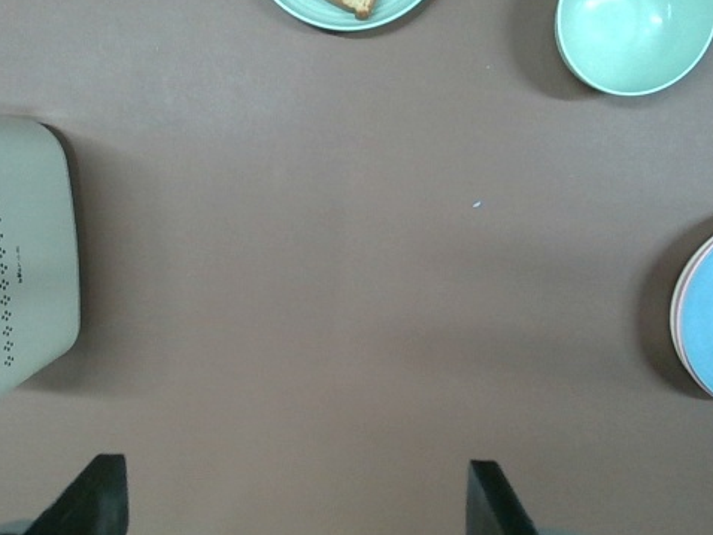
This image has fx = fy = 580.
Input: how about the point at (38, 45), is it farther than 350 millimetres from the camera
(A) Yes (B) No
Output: A
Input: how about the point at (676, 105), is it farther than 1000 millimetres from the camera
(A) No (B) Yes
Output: A
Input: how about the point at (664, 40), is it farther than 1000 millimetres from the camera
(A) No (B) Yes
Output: A
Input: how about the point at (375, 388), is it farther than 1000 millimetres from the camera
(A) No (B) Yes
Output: A
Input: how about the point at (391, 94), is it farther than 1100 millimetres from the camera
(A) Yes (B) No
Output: B
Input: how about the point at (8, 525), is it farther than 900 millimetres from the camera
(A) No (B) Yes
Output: A
